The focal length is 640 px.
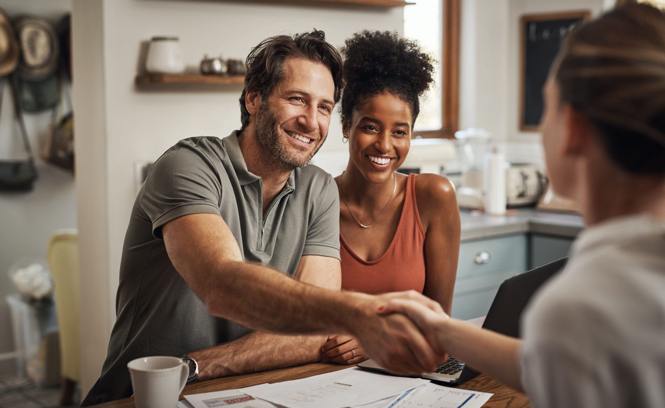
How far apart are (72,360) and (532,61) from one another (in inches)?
125

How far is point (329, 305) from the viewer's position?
1125 mm

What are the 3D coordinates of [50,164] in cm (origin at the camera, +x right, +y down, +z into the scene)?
(-177, -25, 404)

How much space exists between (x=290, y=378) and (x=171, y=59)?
1607mm

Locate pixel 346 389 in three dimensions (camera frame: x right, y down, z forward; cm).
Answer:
(3, 36, 124)

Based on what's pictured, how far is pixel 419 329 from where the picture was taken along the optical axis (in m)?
1.09

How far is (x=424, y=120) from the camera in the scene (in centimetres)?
416

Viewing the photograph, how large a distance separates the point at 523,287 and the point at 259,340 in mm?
593

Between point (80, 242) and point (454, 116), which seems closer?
point (80, 242)

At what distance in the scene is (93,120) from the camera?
2.60 m

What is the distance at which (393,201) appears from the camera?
6.79 ft

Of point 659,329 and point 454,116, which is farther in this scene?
point 454,116

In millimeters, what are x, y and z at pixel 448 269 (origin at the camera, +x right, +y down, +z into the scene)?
(358, 201, 1984)

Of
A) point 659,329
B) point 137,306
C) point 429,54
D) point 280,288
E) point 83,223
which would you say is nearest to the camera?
point 659,329

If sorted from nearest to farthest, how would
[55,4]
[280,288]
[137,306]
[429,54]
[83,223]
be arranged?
[280,288], [137,306], [429,54], [83,223], [55,4]

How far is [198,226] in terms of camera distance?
4.45 feet

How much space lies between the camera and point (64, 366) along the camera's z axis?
336 centimetres

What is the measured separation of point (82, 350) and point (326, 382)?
189 cm

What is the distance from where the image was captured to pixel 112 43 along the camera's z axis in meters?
2.50

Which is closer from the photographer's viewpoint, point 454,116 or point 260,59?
point 260,59

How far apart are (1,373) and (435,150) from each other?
9.68 ft

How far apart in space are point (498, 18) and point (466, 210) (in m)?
1.37

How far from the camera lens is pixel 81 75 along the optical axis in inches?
105
